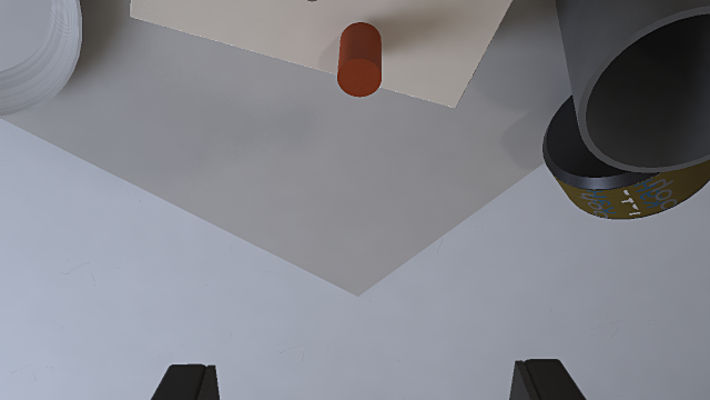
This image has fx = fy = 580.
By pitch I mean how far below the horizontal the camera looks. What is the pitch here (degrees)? 45
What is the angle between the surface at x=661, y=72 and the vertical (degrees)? 7
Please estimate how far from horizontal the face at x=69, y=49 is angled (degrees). 43
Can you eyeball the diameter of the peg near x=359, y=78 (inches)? 0.7
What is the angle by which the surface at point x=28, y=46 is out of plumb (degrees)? 90
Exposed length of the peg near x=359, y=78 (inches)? 1.2
